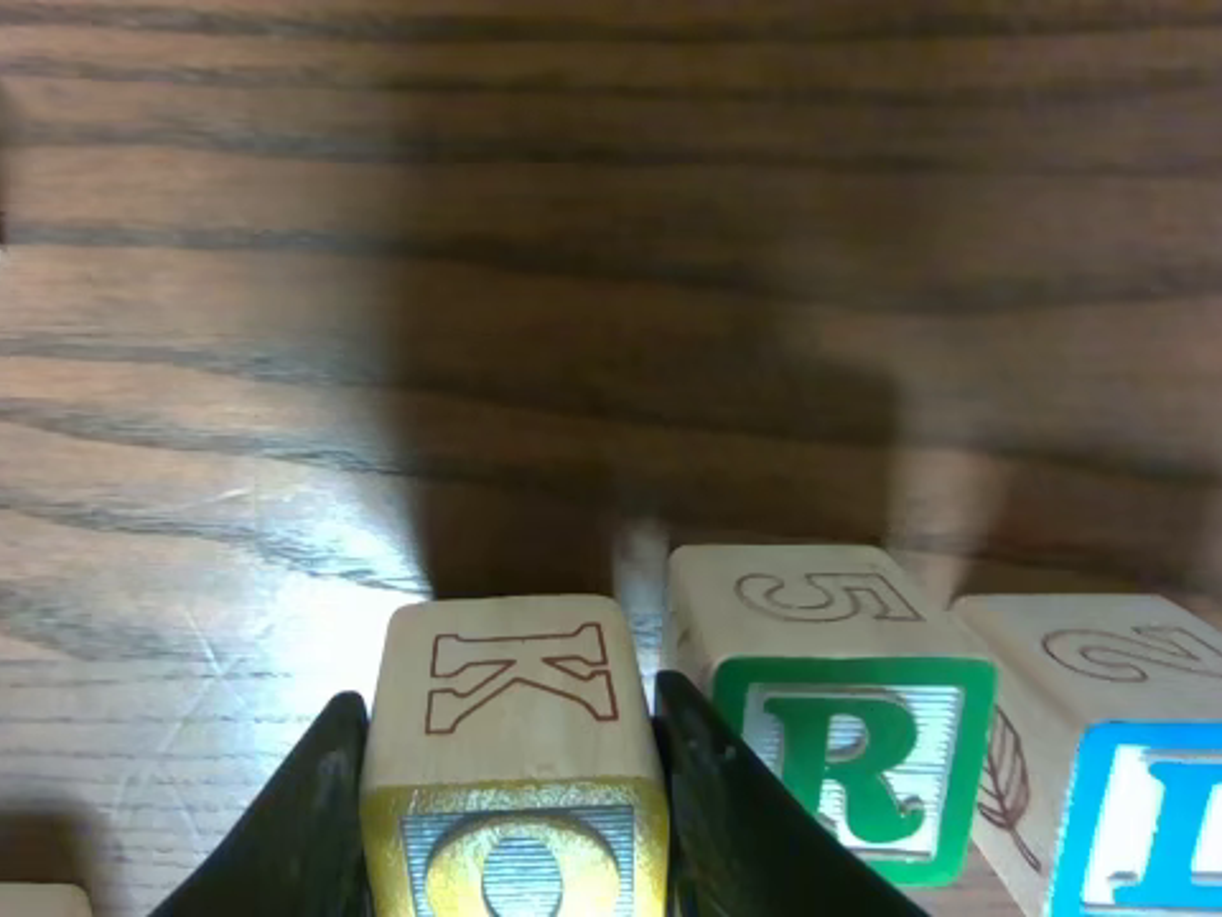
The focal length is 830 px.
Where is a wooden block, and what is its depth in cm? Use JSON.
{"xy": [512, 773], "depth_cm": 7.8}
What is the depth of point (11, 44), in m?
0.10
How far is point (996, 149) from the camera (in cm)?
10.0
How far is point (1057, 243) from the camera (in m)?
0.10
